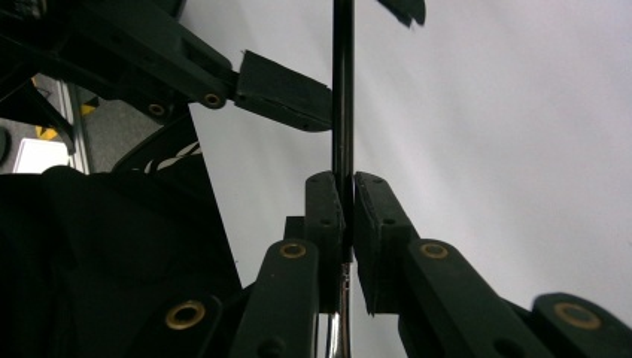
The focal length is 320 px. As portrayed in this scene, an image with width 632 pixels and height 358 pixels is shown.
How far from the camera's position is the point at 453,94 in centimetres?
18.4

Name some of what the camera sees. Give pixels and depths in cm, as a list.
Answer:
- thin black pen (343, 90): 9.0 cm

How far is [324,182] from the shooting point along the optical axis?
9.3 cm

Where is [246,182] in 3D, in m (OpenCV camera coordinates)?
(-0.045, 0.002, 0.215)

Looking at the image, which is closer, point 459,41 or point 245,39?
point 459,41

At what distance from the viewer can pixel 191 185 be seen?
31.0 centimetres

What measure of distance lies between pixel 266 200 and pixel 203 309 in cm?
15.3

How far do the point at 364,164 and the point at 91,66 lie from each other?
138 mm

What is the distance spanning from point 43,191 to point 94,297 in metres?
0.115

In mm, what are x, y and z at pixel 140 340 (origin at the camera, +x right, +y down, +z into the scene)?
(-27, 25, 50)

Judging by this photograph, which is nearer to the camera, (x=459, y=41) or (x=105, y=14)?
(x=105, y=14)

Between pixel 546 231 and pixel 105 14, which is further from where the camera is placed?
pixel 546 231

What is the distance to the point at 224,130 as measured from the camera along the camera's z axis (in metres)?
0.228

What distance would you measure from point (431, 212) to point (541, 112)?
0.252 ft

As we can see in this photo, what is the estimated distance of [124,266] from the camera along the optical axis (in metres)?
0.256

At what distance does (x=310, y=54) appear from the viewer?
0.711 ft

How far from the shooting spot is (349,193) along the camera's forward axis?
0.312 ft

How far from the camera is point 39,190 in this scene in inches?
11.36
